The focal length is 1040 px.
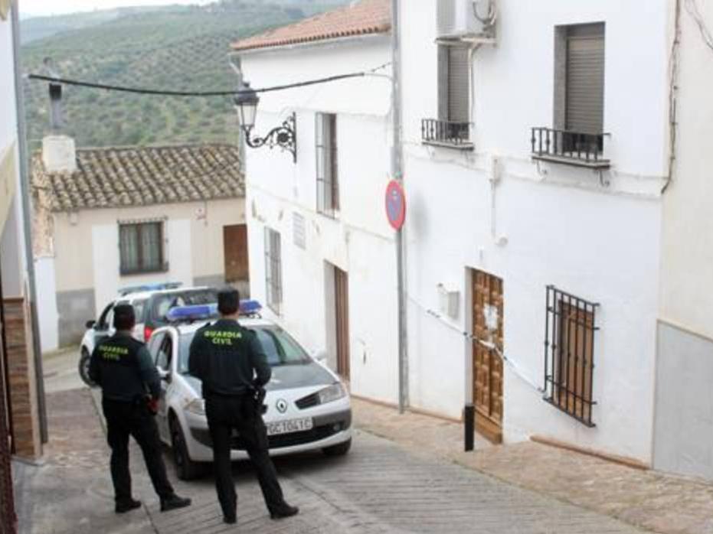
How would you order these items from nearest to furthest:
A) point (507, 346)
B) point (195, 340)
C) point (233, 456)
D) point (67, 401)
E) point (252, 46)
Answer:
point (195, 340)
point (233, 456)
point (507, 346)
point (67, 401)
point (252, 46)

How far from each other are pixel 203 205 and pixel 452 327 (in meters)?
14.4

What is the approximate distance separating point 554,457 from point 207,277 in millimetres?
17625

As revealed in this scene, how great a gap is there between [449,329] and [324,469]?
350cm

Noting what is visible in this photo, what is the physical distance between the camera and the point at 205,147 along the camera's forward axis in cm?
2839

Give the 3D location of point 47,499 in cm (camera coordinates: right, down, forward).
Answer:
(-268, 203, 912)

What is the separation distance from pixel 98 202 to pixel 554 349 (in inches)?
660

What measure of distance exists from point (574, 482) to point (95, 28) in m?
61.1

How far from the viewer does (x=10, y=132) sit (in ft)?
33.8

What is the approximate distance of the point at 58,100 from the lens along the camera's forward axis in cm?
2154

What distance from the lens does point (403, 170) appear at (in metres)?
13.7

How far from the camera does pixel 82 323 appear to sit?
1000 inches

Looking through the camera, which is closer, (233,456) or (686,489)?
(686,489)

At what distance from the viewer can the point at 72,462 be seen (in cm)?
1086

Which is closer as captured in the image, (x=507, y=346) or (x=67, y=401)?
(x=507, y=346)

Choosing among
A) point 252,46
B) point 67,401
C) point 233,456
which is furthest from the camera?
point 252,46

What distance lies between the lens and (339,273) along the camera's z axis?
56.7ft

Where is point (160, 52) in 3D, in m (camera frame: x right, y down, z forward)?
(-9.66, -10.60, 51.49)

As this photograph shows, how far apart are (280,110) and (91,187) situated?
8422mm

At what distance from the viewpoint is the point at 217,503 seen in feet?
28.3

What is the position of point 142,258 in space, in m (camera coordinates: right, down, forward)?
(-5.28, -0.20, 25.75)

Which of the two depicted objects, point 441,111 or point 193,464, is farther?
point 441,111

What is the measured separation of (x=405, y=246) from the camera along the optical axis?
13766 mm
